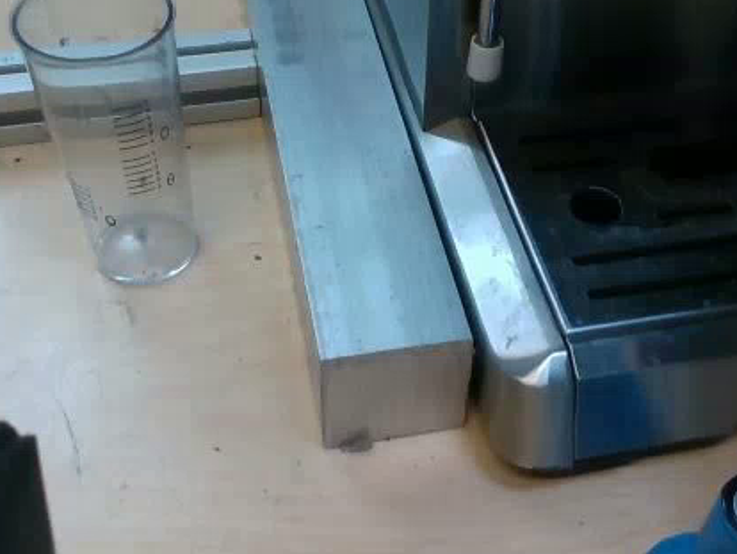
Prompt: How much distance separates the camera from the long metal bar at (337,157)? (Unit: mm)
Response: 408 mm.

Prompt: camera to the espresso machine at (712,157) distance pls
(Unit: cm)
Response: 40.0 cm.

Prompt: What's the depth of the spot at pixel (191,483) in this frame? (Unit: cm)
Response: 37.1 cm.

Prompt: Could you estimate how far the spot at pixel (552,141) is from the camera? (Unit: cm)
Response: 40.3 cm.

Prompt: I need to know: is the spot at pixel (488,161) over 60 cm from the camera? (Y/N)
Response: N.

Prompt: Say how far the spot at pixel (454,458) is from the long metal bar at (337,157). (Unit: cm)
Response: 12.1 cm.

